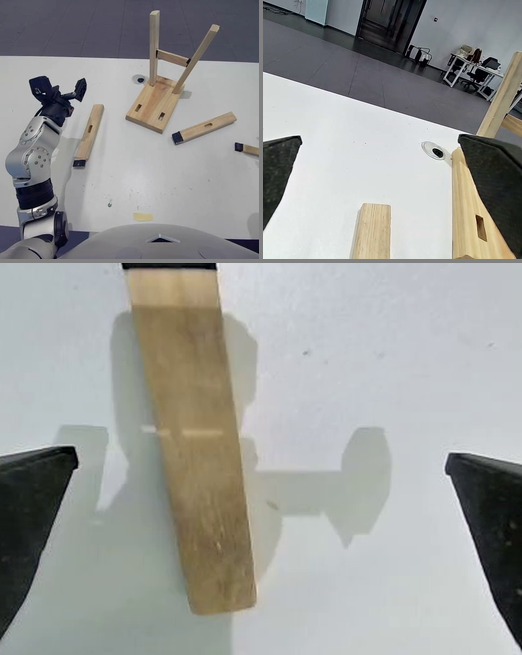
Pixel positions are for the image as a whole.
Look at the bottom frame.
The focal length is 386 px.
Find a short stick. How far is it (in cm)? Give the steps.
Location: (193, 451)
Endpoints: (150, 405), (233, 394)
Size in the image = √((233 − 150)² + (405 − 394)²) = 84 px
Physical size ≈ 2.4 cm
Depth = focal length × physical size / size in the image = 386 × 2.4 / 84 = 11.0 cm
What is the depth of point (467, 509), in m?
0.090
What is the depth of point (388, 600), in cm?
16.3
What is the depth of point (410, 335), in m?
0.127
